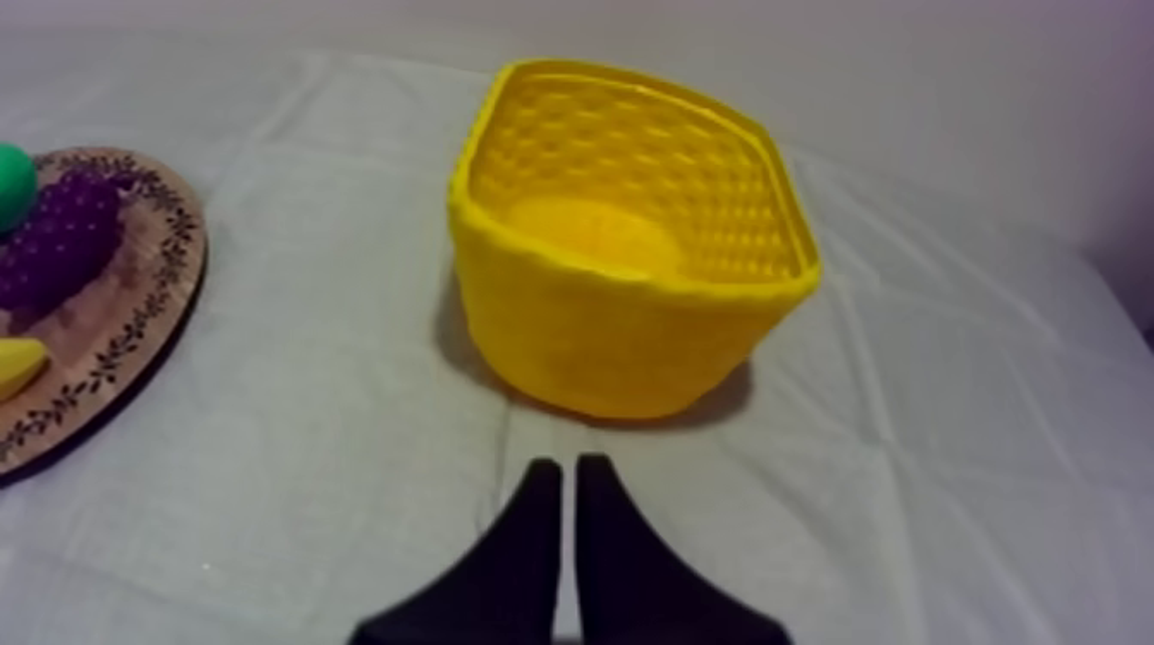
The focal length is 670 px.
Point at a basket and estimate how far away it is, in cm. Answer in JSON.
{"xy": [619, 318], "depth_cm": 28.2}
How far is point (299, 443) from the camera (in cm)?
29.2
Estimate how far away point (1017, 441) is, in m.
0.417
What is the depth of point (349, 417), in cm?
31.0
